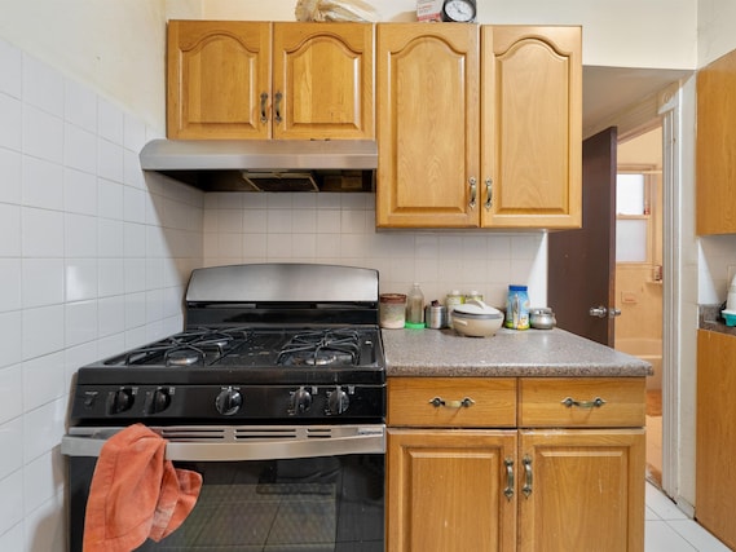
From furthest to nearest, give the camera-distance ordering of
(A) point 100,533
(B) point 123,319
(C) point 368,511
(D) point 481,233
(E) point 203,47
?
(D) point 481,233
(E) point 203,47
(B) point 123,319
(C) point 368,511
(A) point 100,533

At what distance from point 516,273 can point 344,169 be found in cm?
96

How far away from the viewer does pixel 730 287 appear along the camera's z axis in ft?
5.41

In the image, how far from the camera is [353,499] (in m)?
0.97

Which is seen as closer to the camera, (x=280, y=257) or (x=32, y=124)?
(x=32, y=124)

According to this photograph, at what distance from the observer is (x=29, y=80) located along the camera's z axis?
2.74 ft

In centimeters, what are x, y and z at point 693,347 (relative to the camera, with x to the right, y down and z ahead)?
(151, 33, 174)

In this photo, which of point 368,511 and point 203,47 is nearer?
point 368,511

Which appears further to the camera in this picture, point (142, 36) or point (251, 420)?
point (142, 36)

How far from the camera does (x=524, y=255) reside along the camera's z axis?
5.77ft

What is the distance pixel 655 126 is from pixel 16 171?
264 centimetres

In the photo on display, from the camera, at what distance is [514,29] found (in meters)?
1.41

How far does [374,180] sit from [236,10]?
104cm

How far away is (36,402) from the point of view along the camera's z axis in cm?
85

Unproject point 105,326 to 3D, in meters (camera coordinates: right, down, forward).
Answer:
(-0.74, 0.14, 1.07)

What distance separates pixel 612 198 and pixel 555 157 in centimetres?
86

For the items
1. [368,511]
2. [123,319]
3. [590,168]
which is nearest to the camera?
[368,511]

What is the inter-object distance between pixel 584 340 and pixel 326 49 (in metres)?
1.45

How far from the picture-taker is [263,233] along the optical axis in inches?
68.6

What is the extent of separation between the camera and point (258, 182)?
158 cm

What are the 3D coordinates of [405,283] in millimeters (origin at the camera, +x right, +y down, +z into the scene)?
(175, 36, 1759)

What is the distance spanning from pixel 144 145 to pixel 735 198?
89.1 inches

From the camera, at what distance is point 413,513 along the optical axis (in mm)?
1075
